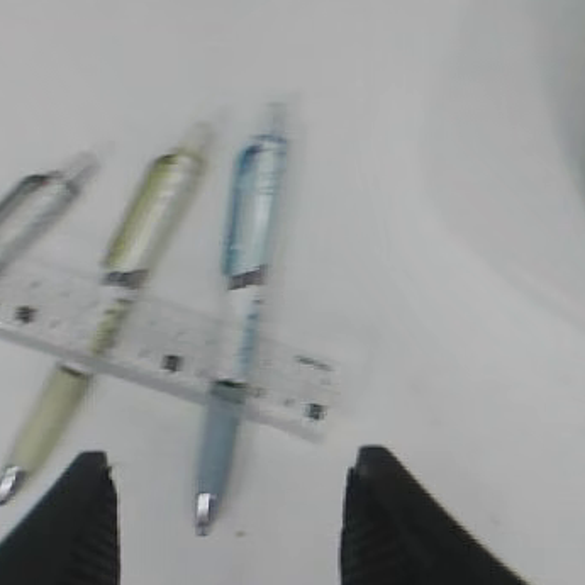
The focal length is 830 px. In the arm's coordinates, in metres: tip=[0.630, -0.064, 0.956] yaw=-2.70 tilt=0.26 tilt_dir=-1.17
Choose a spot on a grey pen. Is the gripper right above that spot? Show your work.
Grey pen: at (41, 195)
Spot straight below the gripper: (214, 293)
Offset right in the image ~ -0.057 m
Offset up in the image ~ 0.034 m
Image right, in the arm's axes = (cos(yaw), sin(yaw)) = (cos(-2.70), sin(-2.70)) = (-0.904, -0.427)
Image up, in the arm's axes = (-sin(yaw), cos(yaw)) = (0.427, -0.904)
Move = offset right * image right + offset up * image up = -0.057 * (-0.904, -0.427) + 0.034 * (0.427, -0.904) = (0.066, -0.006) m
Goal = tip + move = (0.630, -0.064) + (0.066, -0.006) = (0.696, -0.070) m
Length of the move = sqrt(0.066**2 + (-0.006)**2) = 0.066 m
Lined up (within 0.02 m)? 0.066 >= 0.02, so no
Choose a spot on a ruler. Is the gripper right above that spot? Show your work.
Ruler: at (41, 306)
Spot straight below the gripper: (214, 293)
Offset right in the image ~ -0.059 m
Offset up in the image ~ -0.004 m
Image right, in the arm's axes = (cos(yaw), sin(yaw)) = (cos(-2.70), sin(-2.70)) = (-0.904, -0.427)
Image up, in the arm's axes = (-sin(yaw), cos(yaw)) = (0.427, -0.904)
Move = offset right * image right + offset up * image up = -0.059 * (-0.904, -0.427) + (-0.004) * (0.427, -0.904) = (0.052, 0.029) m
Goal = tip + move = (0.630, -0.064) + (0.052, 0.029) = (0.682, -0.035) m
Length of the move = sqrt(0.052**2 + 0.029**2) = 0.060 m
Lined up (within 0.02 m)? 0.060 >= 0.02, so no
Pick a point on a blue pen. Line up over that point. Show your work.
Blue pen: at (260, 165)
Spot straight below the gripper: (214, 293)
Offset right in the image ~ 0.015 m
Offset up in the image ~ 0.043 m
Image right, in the arm's axes = (cos(yaw), sin(yaw)) = (cos(-2.70), sin(-2.70)) = (-0.904, -0.427)
Image up, in the arm's axes = (-sin(yaw), cos(yaw)) = (0.427, -0.904)
Move = offset right * image right + offset up * image up = 0.015 * (-0.904, -0.427) + 0.043 * (0.427, -0.904) = (0.005, -0.045) m
Goal = tip + move = (0.630, -0.064) + (0.005, -0.045) = (0.635, -0.109) m
Length of the move = sqrt(0.005**2 + (-0.045)**2) = 0.045 m
Already lined up (within 0.02 m)? 0.045 >= 0.02, so no
